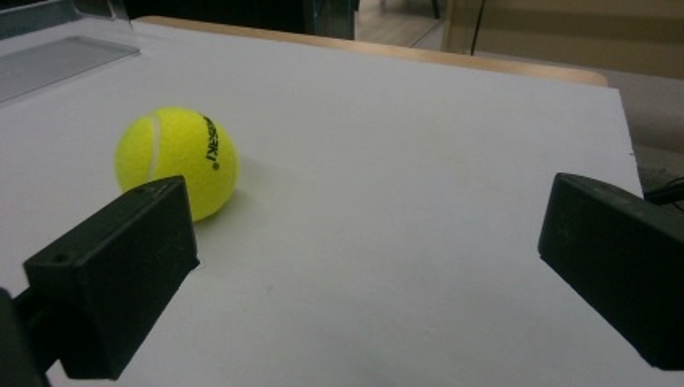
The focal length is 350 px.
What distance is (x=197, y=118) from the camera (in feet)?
0.637

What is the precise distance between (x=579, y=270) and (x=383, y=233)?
129mm

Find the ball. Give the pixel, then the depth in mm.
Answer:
(176,162), 178 mm

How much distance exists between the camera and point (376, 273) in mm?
182

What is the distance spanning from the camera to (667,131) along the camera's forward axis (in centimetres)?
171.6

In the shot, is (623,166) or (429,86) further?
(429,86)

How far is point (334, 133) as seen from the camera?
11.47 inches

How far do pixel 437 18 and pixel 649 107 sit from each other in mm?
1767

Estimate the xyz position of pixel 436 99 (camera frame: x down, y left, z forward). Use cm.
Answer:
(-8.9, -8.9, 33.0)

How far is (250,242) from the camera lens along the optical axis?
7.96 inches

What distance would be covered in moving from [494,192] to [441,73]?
20.1 cm

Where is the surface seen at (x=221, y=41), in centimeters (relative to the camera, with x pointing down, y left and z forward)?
(-22.1, 17.3, 50.7)

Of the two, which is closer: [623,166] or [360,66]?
[623,166]

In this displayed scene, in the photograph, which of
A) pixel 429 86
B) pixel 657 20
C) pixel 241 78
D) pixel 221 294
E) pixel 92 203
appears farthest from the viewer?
pixel 657 20

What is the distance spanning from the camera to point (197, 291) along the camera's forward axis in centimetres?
17.8

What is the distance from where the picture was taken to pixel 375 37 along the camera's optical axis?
8.789 feet

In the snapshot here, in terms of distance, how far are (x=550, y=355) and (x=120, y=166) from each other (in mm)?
222

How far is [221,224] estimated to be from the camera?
0.705ft
